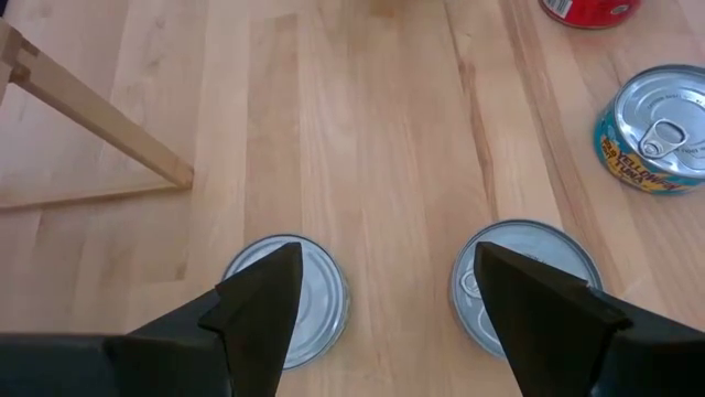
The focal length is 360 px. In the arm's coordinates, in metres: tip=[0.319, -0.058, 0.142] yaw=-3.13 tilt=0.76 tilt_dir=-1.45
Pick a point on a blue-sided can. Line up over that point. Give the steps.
Blue-sided can: pixel (655, 143)
Where the gripper would land: (392, 313)
Error right in the picture ≈ 0.175 m
Error up in the picture ≈ 0.099 m
Picture right, in the arm's axes = (cos(yaw), sin(yaw)) = (cos(-3.13), sin(-3.13)) = (-1.000, -0.012)
Picture up, in the arm's axes = (-sin(yaw), cos(yaw)) = (0.012, -1.000)
Move = error right × picture right + error up × picture up = 0.175 × (-1.000, -0.012) + 0.099 × (0.012, -1.000) = (-0.174, -0.101) m
Target = tip + move = (0.319, -0.058) + (-0.174, -0.101) = (0.145, -0.159) m
Distance to move = √((-0.174)² + (-0.101)²) = 0.201 m
Lined up already (within 0.02 m)? 0.201 ≥ 0.02, so no
